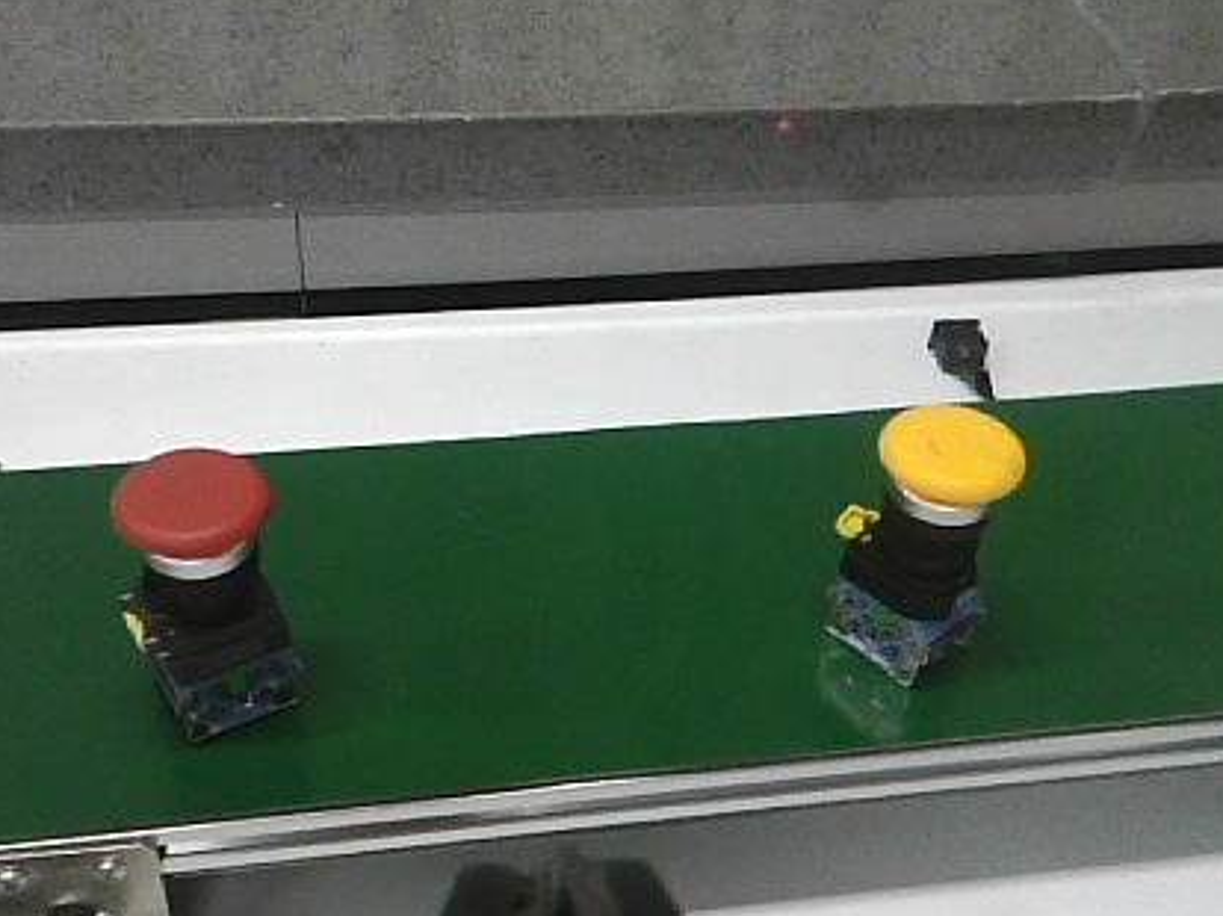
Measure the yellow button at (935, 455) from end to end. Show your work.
Actual size ≈ 3.7 cm
Edges: (881, 455), (1026, 455)
Apparent size = 1026 - 881 = 145 px
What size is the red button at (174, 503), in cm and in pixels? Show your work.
Actual size ≈ 3.9 cm
Edges: (113, 503), (273, 503)
Apparent size = 273 - 113 = 160 px
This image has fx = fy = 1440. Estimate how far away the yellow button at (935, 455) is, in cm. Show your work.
Depth = focal length * actual size / apparent size = 1440 * 3.7 / 145 = 36.7 cm
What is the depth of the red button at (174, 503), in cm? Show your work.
Depth = focal length * actual size / apparent size = 1440 * 3.9 / 160 = 35.1 cm
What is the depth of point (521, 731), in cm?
40.3
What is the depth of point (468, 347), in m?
0.64
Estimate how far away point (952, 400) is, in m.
0.63
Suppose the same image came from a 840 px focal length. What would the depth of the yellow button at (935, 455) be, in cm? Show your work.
Depth = focal length * actual size / apparent size = 840 * 3.7 / 145 = 21.4 cm
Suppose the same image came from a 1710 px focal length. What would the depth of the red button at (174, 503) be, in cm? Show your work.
Depth = focal length * actual size / apparent size = 1710 * 3.9 / 160 = 41.7 cm
